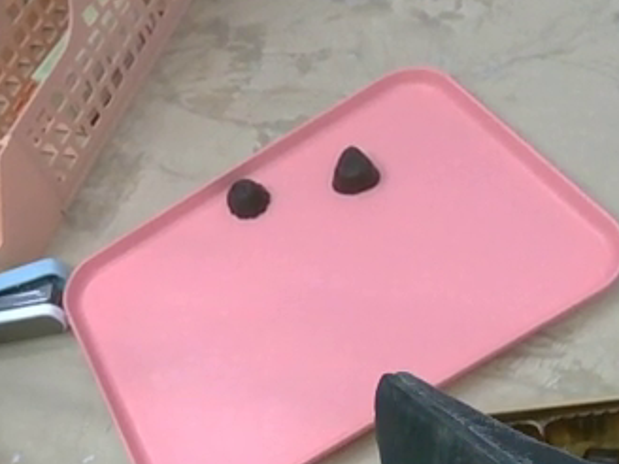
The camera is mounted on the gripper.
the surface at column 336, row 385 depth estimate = 49 cm
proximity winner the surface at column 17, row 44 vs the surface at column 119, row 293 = the surface at column 119, row 293
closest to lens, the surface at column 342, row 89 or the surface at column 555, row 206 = the surface at column 555, row 206
